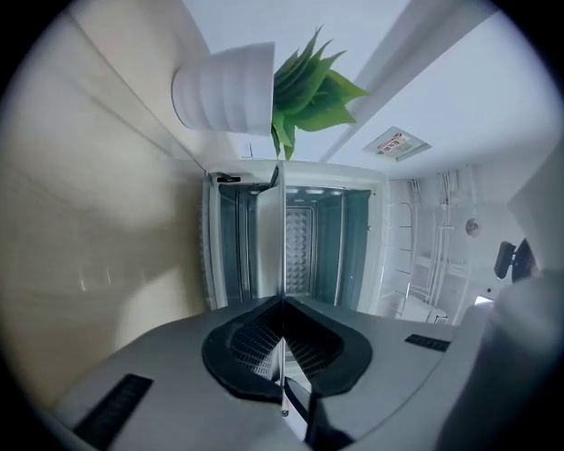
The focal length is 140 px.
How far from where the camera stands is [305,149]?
4.127 feet

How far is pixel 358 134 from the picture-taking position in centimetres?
85.8

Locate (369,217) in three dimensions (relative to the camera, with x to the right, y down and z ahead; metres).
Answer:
(0.130, -0.012, 0.186)

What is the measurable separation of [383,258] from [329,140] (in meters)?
1.236

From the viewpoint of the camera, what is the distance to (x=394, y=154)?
43.50 inches

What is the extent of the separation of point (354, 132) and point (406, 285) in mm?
2386

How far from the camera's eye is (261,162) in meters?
0.158

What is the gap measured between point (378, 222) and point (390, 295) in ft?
7.844

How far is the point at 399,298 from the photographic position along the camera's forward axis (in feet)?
5.462

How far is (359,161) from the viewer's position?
130.3 cm

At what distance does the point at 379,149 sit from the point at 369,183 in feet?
4.522

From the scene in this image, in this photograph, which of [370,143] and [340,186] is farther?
[370,143]

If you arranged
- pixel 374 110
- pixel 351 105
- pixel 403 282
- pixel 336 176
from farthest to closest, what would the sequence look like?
pixel 403 282, pixel 351 105, pixel 374 110, pixel 336 176

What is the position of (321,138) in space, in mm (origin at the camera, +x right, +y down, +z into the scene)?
(343, -758, 1057)

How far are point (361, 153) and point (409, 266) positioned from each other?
6.262 ft

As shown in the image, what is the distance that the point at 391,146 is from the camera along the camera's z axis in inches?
38.45

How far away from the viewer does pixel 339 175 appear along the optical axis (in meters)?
0.166

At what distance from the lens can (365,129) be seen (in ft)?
2.568

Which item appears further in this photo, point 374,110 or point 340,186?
point 374,110

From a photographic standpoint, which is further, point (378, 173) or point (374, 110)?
point (374, 110)

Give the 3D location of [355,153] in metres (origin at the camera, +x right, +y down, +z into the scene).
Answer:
(0.710, -0.696, 1.155)

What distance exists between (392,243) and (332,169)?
86.03 inches

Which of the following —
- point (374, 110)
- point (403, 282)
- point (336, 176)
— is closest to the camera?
point (336, 176)
